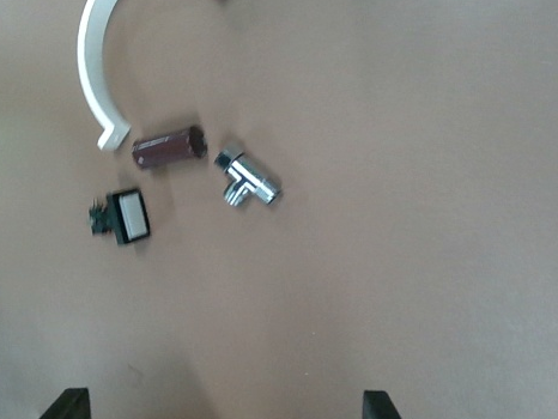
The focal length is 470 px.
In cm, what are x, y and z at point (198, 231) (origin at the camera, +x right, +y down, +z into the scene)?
(-7.6, 2.1, 43.2)

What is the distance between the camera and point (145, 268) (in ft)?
1.511

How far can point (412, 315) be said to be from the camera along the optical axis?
37.8 centimetres

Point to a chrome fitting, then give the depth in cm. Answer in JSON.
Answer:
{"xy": [249, 178], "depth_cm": 38.3}

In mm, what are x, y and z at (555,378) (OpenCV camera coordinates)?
(208, 128, 350)

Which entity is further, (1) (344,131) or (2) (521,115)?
(1) (344,131)

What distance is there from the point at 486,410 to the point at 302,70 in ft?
1.016

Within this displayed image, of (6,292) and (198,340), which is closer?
(198,340)

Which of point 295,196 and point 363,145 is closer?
point 363,145

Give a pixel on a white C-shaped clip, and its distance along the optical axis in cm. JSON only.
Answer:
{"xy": [92, 48], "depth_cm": 42.2}

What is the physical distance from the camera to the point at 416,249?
36.8cm

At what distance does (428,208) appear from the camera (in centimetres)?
35.9

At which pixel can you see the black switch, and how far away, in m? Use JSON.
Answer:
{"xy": [121, 217], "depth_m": 0.422}

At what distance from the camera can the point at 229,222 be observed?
41.9 cm

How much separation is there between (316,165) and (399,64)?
9.6 centimetres

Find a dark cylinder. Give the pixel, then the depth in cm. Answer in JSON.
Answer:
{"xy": [167, 146], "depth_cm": 39.9}

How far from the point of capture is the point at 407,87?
35.0 cm

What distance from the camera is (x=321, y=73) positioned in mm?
369

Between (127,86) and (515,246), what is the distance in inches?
13.89

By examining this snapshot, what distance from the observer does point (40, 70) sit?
46.0cm

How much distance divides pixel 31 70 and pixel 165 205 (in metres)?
0.199
